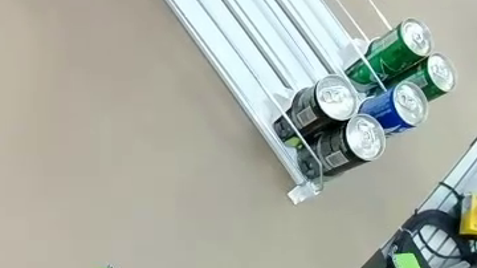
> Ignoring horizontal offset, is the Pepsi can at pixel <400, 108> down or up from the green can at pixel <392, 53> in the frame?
down
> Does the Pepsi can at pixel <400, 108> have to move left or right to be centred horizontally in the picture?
left
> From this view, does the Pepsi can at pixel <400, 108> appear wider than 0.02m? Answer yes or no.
yes
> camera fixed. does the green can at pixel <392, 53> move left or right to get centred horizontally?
left
